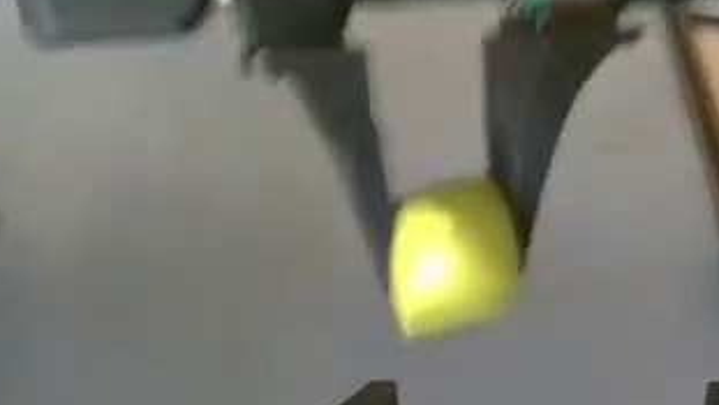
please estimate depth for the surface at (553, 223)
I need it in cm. Approx. 30.7 cm
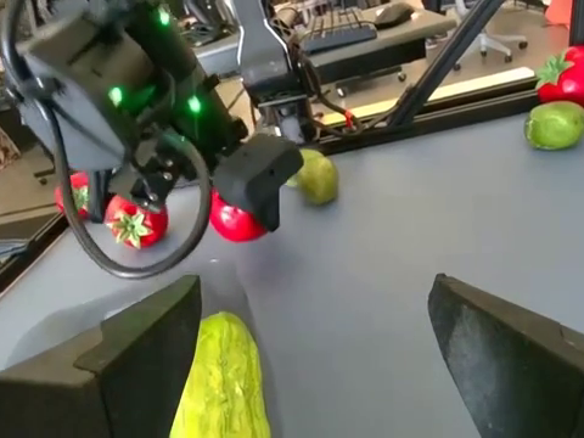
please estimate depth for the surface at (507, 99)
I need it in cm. Approx. 50.1 cm
